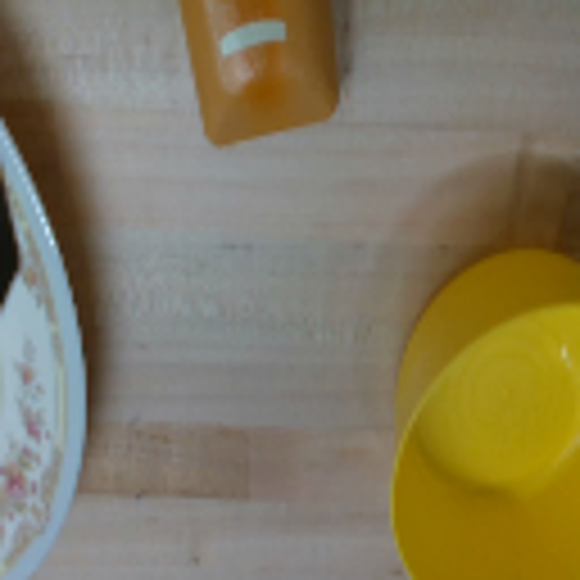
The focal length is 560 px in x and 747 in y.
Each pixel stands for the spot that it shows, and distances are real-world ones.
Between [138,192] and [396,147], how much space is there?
9.9cm

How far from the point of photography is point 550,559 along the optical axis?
24.4 centimetres

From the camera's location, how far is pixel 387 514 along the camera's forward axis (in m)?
0.275

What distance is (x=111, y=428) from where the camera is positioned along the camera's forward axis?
10.16 inches

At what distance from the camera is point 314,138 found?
0.208 m

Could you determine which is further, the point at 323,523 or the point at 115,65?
the point at 323,523

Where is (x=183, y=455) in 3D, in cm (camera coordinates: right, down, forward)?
(-5.0, 5.9, 26.4)

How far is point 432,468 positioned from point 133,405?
0.136 m

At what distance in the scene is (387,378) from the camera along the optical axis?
0.246 metres

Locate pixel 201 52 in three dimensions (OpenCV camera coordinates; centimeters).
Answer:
(-2.8, -5.6, 17.7)

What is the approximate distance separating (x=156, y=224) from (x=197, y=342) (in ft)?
0.142

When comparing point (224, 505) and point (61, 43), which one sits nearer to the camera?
point (61, 43)

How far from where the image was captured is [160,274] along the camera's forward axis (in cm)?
22.9

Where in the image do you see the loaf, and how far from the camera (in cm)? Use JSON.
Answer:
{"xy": [265, 65], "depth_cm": 17.4}

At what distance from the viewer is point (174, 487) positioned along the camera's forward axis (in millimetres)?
272

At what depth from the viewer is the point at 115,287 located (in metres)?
0.231

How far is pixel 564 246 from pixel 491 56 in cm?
6.7
